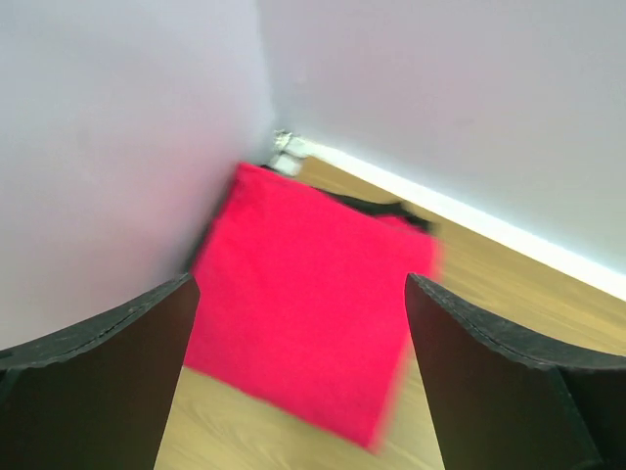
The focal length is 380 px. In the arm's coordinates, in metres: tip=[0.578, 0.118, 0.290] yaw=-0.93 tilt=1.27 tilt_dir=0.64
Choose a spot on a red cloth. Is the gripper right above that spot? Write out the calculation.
Red cloth: at (300, 325)
Spot straight below the gripper: (312, 350)
Error right in the picture ~ -0.011 m
Error up in the picture ~ 0.025 m
Picture right, in the arm's axes = (cos(yaw), sin(yaw)) = (cos(-0.93), sin(-0.93)) = (0.598, -0.802)
Picture up, in the arm's axes = (-sin(yaw), cos(yaw)) = (0.802, 0.598)
Move = error right * picture right + error up * picture up = -0.011 * (0.598, -0.802) + 0.025 * (0.802, 0.598) = (0.013, 0.024) m
Goal = tip + move = (0.578, 0.118) + (0.013, 0.024) = (0.591, 0.142) m
Distance to move = sqrt(0.013**2 + 0.024**2) = 0.027 m
Lined up (within 0.02 m)? 0.027 >= 0.02, so no
